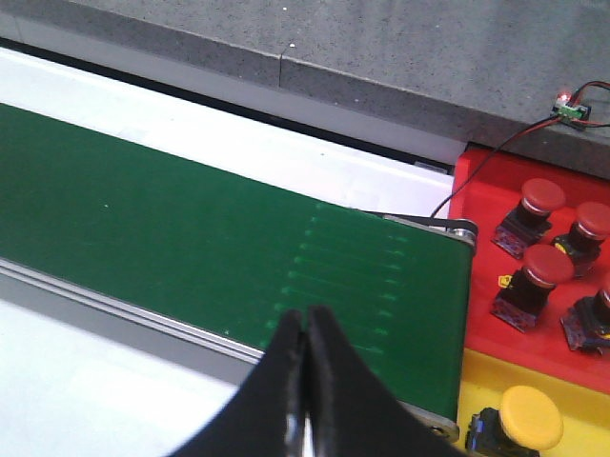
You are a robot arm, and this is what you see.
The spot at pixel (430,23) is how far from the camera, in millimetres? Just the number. 591
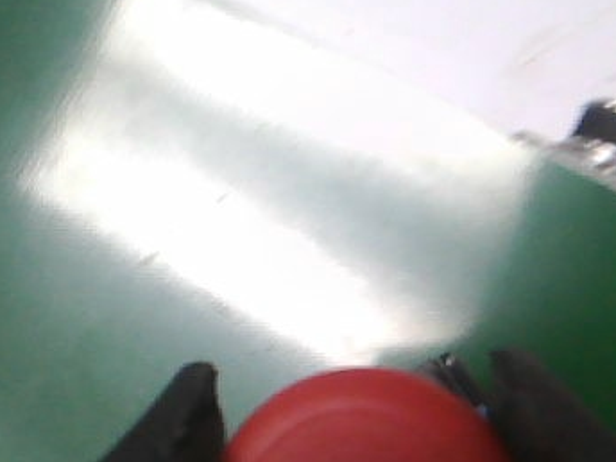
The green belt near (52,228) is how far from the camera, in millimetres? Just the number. 227
